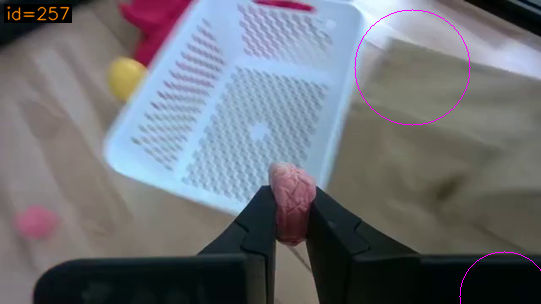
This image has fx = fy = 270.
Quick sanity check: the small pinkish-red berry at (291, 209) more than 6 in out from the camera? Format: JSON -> {"answer": false}
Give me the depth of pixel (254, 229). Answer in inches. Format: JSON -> {"answer_in": 2.8}
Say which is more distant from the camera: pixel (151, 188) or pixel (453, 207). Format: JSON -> {"answer": "pixel (151, 188)"}
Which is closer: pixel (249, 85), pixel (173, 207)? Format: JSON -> {"answer": "pixel (173, 207)"}
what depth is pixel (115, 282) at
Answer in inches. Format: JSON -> {"answer_in": 1.4}
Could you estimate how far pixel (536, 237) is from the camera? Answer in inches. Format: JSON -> {"answer_in": 8.1}
